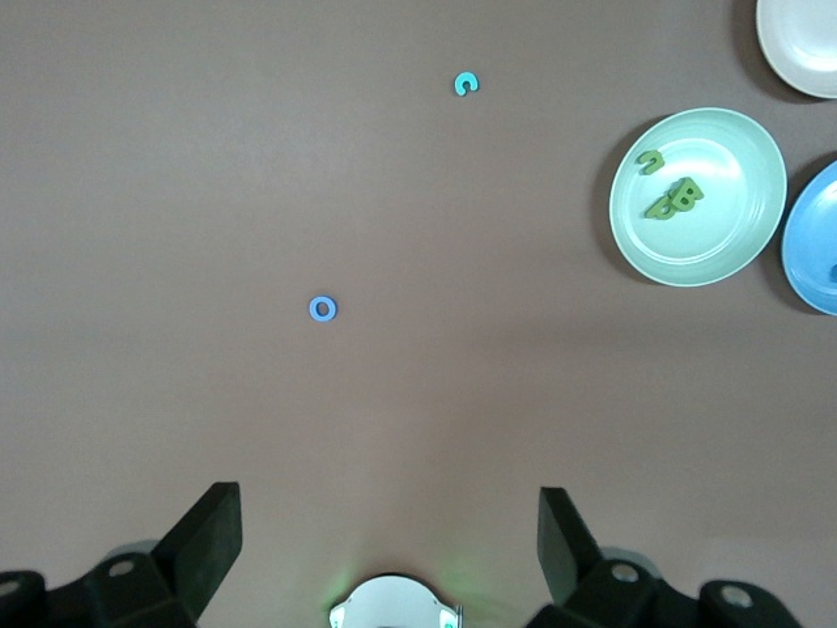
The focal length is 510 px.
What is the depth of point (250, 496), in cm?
71.3
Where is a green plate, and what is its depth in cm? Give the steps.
Location: (693, 221)
Edges: (639, 138), (755, 254)
Span in the image = sqrt((755 - 639)**2 + (254 - 138)**2) = 164 px
Real span ~ 19.4 cm
Depth = focal length * real span / span in the image = 510 * 19.4 / 164 = 60.3 cm
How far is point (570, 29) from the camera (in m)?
0.552
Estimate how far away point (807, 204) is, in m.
0.578
